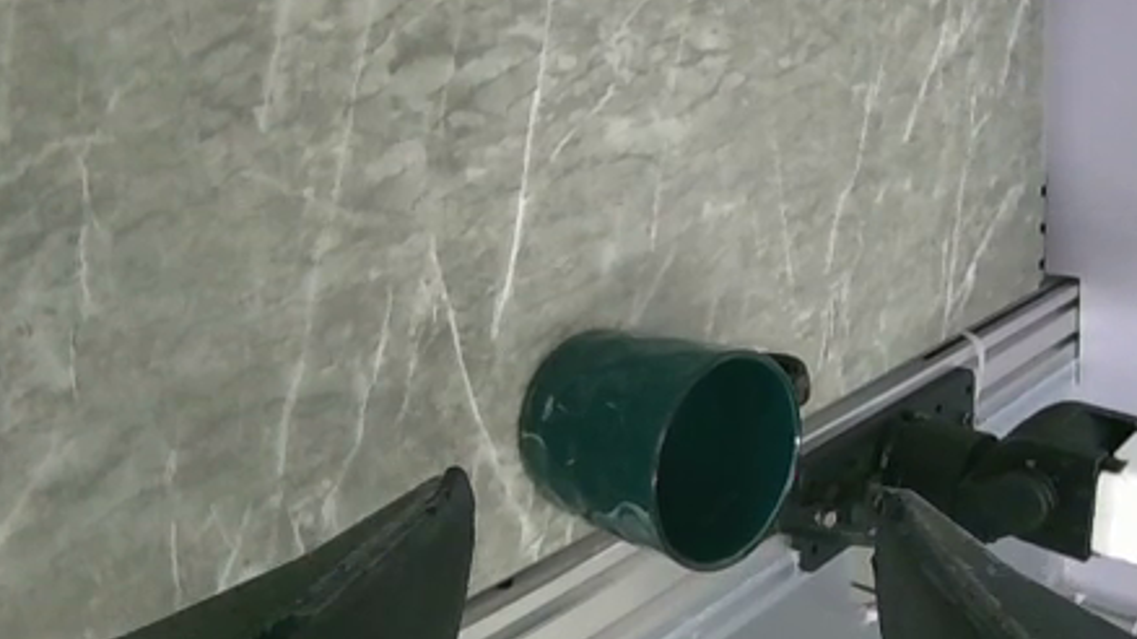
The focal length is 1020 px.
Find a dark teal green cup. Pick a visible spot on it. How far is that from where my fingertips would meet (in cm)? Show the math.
Where the fingertips would meet: pixel (672, 504), depth ≈ 14.9 cm
Dark teal green cup: pixel (660, 440), depth ≈ 37.1 cm
Ahead = object depth - fingertip depth = 37.1 - 14.9 = 22.2 cm
Right of the fingertips ≈ -1.3 cm
Down from the fingertips ≈ 0.3 cm
Straight-line distance = √(ahead² + right² + down²) = √(22.2² + (-1.3)² + 0.3²) = 22.2 cm
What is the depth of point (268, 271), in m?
0.34
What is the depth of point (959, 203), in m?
0.67
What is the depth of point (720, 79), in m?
0.48
